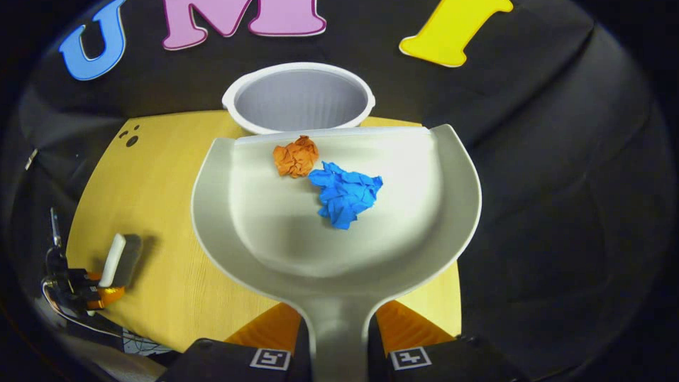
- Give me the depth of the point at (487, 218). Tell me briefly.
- That's 65.7 cm.
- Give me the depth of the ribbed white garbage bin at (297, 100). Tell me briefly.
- That's 44.4 cm.
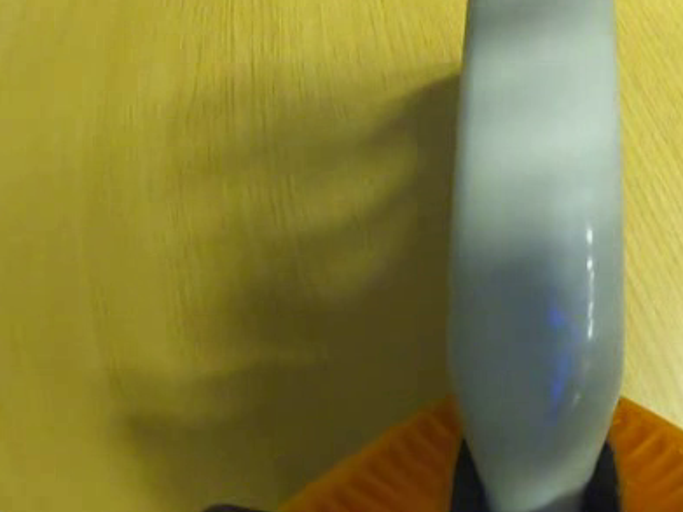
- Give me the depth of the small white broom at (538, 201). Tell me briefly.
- That's 10.0 cm.
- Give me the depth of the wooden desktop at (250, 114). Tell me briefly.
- That's 25.1 cm.
